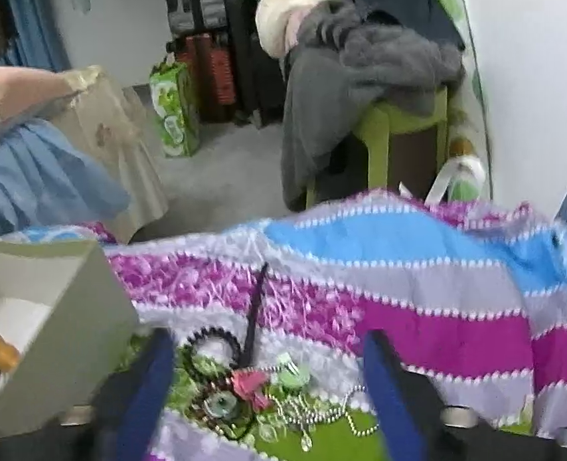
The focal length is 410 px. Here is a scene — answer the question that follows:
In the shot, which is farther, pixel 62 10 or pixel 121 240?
pixel 62 10

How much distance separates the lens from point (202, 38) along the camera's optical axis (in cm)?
154.7

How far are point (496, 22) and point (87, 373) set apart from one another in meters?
0.867

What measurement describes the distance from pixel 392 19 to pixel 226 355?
75.5cm

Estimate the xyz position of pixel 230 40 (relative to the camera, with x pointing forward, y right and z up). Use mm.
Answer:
(1541, -211, 780)

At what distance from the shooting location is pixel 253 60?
1509mm

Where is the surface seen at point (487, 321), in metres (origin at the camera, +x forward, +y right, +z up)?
(0.332, 0.186, -0.082)

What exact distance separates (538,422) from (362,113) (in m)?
0.576

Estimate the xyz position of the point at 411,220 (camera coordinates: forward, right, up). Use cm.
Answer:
(42.2, 13.7, 1.1)

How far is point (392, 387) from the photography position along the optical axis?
91 millimetres

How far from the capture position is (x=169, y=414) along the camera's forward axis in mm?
289

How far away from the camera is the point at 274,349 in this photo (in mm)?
350

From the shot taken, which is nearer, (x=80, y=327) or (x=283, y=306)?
(x=80, y=327)

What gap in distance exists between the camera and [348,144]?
0.862 m

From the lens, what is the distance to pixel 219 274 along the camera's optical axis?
41.2 cm

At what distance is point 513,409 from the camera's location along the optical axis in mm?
256

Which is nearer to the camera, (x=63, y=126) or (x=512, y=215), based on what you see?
(x=512, y=215)

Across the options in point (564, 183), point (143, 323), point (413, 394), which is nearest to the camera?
point (413, 394)

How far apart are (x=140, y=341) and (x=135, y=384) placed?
0.988 ft

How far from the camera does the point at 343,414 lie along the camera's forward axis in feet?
0.963

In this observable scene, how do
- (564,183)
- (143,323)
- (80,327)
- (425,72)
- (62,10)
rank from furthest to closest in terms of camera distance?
1. (62,10)
2. (425,72)
3. (564,183)
4. (143,323)
5. (80,327)

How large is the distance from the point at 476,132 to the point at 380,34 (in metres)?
0.294

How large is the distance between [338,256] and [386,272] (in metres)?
0.057
